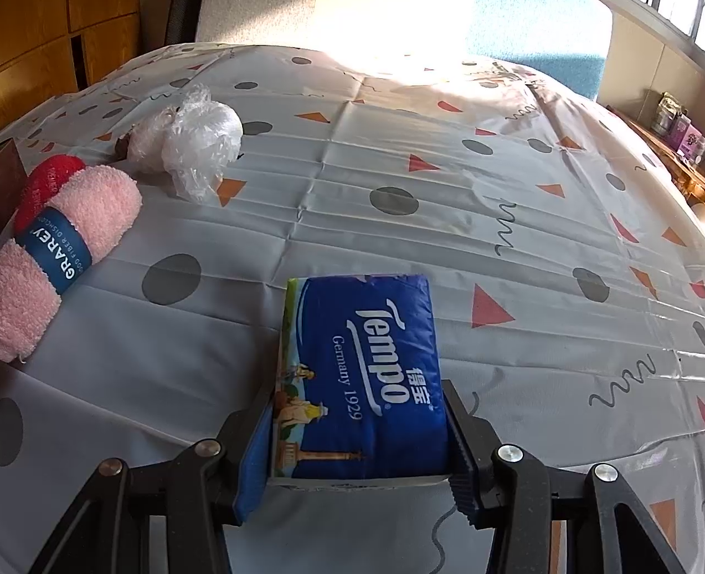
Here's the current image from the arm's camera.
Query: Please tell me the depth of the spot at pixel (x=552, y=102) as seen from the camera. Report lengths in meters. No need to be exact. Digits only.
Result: 0.37
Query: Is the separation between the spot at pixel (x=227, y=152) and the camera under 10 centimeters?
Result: nope
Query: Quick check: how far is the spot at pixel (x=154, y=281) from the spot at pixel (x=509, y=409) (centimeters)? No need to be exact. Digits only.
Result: 17
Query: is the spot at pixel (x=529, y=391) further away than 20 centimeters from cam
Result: nope
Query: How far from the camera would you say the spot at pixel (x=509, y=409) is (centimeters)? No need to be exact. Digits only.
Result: 12
